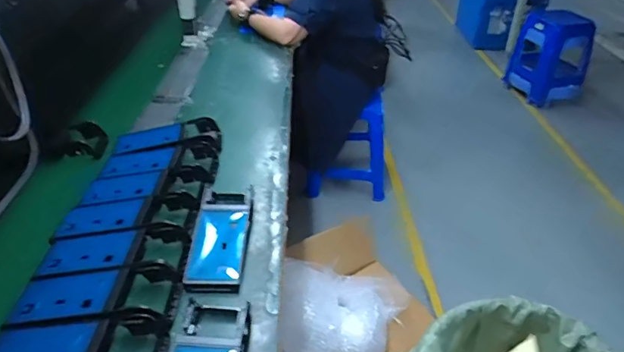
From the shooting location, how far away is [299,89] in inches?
73.52

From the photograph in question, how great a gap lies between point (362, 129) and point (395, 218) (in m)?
0.42

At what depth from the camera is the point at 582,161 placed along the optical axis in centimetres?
229.6

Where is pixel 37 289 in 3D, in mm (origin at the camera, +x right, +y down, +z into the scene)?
(-377, 155, 626)

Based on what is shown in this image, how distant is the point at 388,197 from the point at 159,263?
4.766 feet

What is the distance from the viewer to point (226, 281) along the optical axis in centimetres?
64.3

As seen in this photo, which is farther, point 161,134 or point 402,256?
point 402,256

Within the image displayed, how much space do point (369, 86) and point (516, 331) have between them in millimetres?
1149

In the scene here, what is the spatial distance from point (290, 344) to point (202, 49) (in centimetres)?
93.7

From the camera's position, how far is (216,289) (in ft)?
2.08

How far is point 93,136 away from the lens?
957 millimetres

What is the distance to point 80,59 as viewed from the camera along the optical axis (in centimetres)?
132.7

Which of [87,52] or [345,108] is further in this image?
[345,108]

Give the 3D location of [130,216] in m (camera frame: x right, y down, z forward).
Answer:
(-0.288, 0.064, 0.718)

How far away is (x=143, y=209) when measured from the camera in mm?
738

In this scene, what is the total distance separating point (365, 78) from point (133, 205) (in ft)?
4.18

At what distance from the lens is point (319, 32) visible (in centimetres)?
165.5

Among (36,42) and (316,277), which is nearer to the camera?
(316,277)

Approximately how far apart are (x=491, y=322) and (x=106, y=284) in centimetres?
80.9

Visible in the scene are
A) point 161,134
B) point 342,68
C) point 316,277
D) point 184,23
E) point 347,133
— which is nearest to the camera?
point 161,134

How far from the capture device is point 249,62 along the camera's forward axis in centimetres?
136.1

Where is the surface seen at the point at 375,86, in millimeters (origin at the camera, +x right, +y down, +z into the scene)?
(270, -378, 1857)

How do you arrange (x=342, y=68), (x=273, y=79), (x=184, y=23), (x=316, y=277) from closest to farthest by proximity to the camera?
(x=316, y=277), (x=273, y=79), (x=184, y=23), (x=342, y=68)
